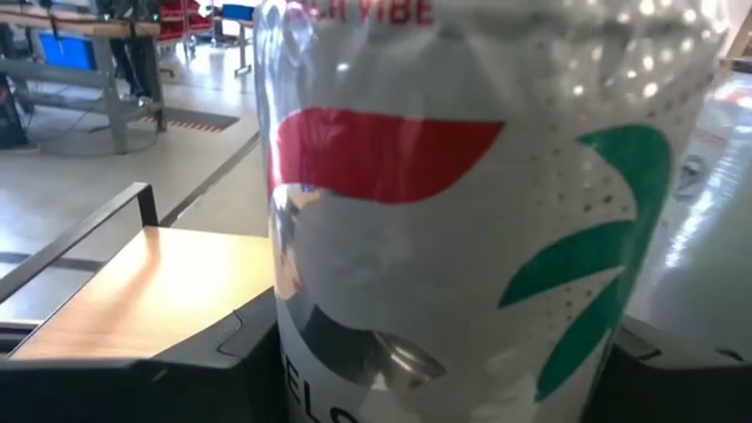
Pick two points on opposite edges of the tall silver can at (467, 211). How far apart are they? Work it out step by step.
Real span ≈ 5.7 cm
Opposite edges: (268, 211), (660, 211)
Apparent span = 660 - 268 = 392 px
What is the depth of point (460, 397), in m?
0.056
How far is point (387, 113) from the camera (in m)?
0.045
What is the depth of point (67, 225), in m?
1.841
